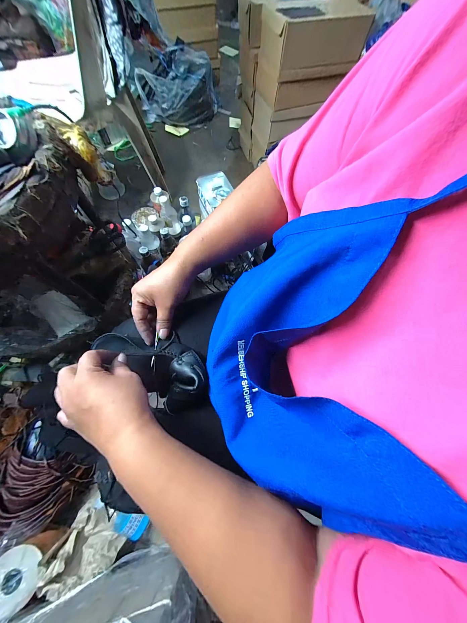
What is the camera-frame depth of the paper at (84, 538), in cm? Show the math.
Edge pixels: (102, 503), (38, 597)
Real span across the view ≈ 25.0 cm
Span in pixels = sqrt((102 - 38)^2 + (597 - 503)^2) = 114 px
Focal length ≈ 210 px
Depth = focal length * real span / span in pixels = 210 * 25.0 / 114 = 46.1 cm
